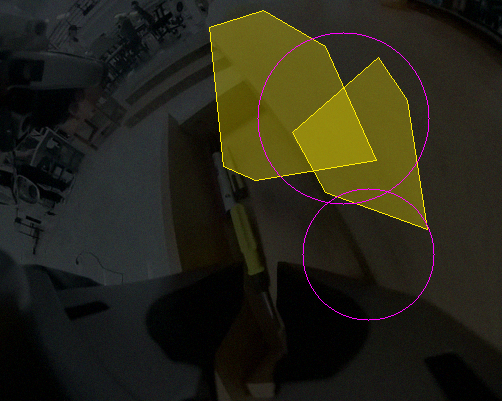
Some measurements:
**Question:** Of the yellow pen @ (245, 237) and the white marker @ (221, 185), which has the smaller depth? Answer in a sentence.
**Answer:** The yellow pen sits closer.

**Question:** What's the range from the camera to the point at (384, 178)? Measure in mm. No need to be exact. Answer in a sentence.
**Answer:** I'd estimate 62 mm.

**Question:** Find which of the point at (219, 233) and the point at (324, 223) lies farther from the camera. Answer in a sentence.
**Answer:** I'd go with the point at (219, 233).

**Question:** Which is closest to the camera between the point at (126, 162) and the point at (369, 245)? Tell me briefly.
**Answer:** The point at (369, 245), it seems.

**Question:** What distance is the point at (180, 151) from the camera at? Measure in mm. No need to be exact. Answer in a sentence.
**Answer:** I'd say 210 mm.

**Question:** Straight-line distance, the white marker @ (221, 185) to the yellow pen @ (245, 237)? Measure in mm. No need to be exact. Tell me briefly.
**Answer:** Somewhere around 82 mm.

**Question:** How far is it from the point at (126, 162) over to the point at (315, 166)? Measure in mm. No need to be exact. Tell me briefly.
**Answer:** Best guess: 1466 mm.

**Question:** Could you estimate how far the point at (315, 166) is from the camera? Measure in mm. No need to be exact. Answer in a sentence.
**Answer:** I'd say 78 mm.

